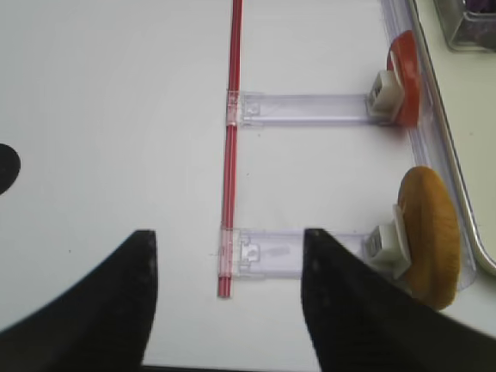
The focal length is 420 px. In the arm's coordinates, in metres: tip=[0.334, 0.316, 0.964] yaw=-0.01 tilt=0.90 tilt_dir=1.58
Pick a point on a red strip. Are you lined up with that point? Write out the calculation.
Red strip: pixel (230, 151)
Spot straight below the gripper: (235, 346)
Gap right in the picture ≈ -0.002 m
Gap up in the picture ≈ 0.163 m
Picture right, in the arm's axes = (cos(yaw), sin(yaw)) = (cos(-0.01), sin(-0.01)) = (1.000, -0.010)
Picture up, in the arm's axes = (-sin(yaw), cos(yaw)) = (0.010, 1.000)
Move = gap right × picture right + gap up × picture up = -0.002 × (1.000, -0.010) + 0.163 × (0.010, 1.000) = (0.000, 0.163) m
New position = tip + move = (0.334, 0.316) + (0.000, 0.163) = (0.334, 0.479) m
Length of the move = √(0.000² + 0.163²) = 0.163 m
Lined up (within 0.02 m)? 0.163 ≥ 0.02, so no
